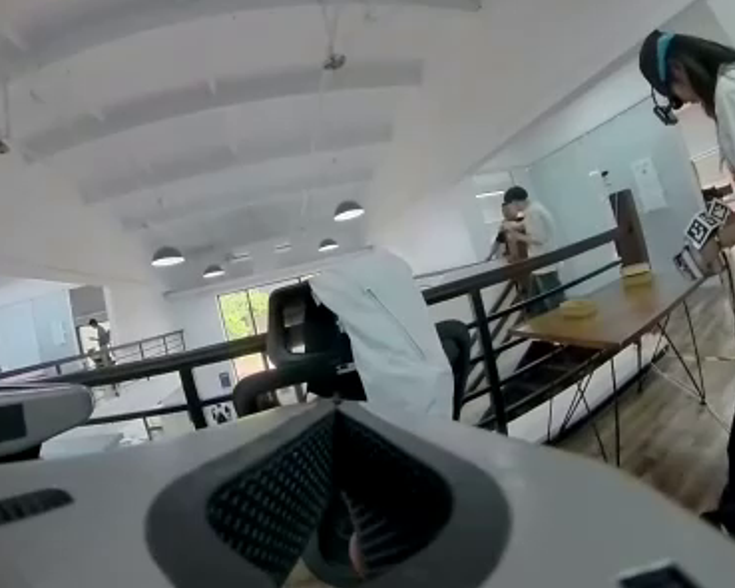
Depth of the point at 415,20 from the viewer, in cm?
About 248 centimetres

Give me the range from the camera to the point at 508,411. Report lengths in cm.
About 162 centimetres

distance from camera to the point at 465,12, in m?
About 2.36 metres

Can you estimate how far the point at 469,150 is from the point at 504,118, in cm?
About 76 centimetres

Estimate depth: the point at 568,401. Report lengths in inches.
About 67 inches

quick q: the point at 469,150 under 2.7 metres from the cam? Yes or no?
No

